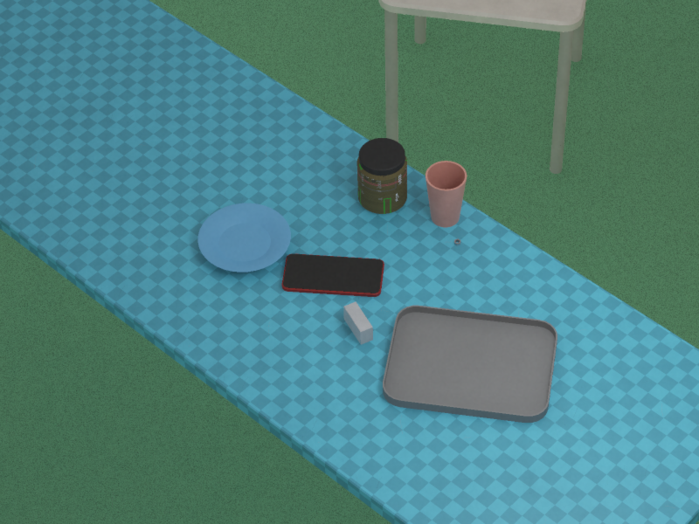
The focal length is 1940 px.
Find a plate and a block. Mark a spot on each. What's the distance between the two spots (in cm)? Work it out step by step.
Plate: pixel (244, 237), depth ≈ 310.6 cm
Block: pixel (358, 323), depth ≈ 294.7 cm
Difference across the image ≈ 22.5 cm
Depth difference = 310.6 - 294.7 = 15.9 cm
Total distance = √(difference across the image² + depth difference²) = √(22.5² + 15.9²) = 27.6 cm
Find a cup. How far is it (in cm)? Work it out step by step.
Pixel: (446, 191)
Edge pixels: (446, 161), (446, 226)
Span in the image = 226 - 161 = 65 px
Real span ≈ 10.6 cm
Distance from the camera = focal length × real span / span in the image = 1940 × 10.6 / 65 = 316.4 cm
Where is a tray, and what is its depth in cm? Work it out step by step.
Pixel: (470, 363)
Edge pixels: (389, 353), (553, 373)
Span in the image = √((553 - 389)² + (373 - 353)²) = 165 px
Real span ≈ 24.9 cm
Distance from the camera = focal length × real span / span in the image = 1940 × 24.9 / 165 = 292.8 cm
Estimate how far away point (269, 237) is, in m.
3.106
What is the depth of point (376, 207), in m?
3.122
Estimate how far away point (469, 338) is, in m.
2.960
